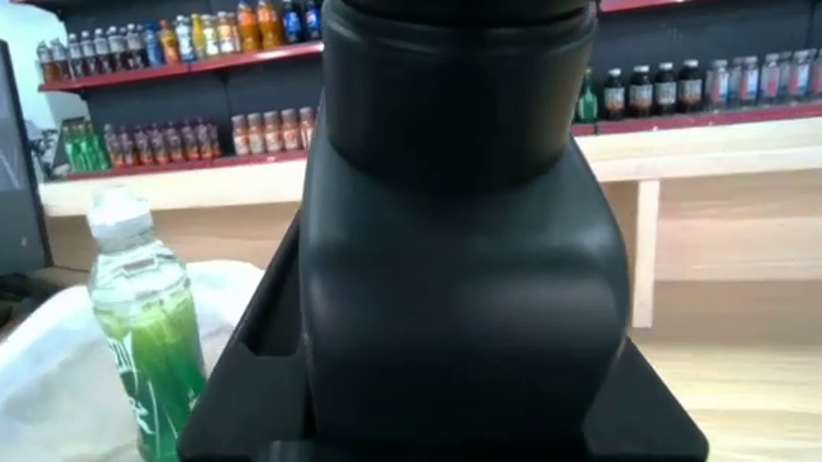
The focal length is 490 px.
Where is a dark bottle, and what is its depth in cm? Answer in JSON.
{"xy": [665, 84], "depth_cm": 180.1}
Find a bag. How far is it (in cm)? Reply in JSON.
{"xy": [35, 413], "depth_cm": 33.1}
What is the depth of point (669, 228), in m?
0.523
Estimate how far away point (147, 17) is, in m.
2.155
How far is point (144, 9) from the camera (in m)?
2.145
